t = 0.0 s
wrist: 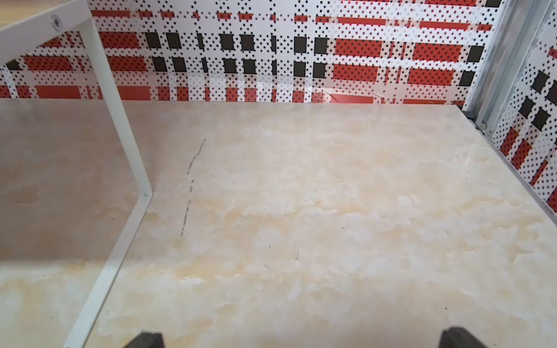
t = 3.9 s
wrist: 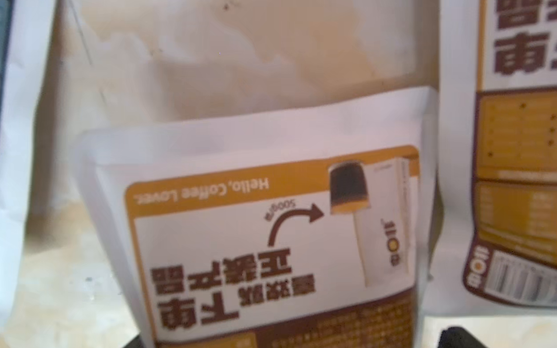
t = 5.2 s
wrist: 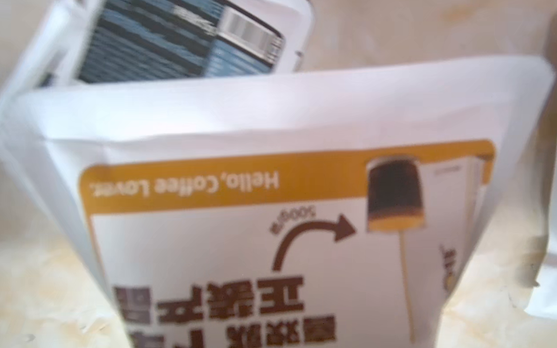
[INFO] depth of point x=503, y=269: 139 mm
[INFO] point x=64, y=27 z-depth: 158 mm
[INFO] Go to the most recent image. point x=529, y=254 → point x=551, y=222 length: 19 mm
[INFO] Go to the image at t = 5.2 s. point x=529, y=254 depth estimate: 135 mm
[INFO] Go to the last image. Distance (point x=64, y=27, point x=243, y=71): 96 mm
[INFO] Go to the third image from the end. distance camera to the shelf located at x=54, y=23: 179 mm
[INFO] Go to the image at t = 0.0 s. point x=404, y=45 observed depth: 432 mm
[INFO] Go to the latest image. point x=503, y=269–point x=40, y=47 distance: 256 mm
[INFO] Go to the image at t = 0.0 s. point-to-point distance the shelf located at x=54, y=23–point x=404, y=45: 413 mm
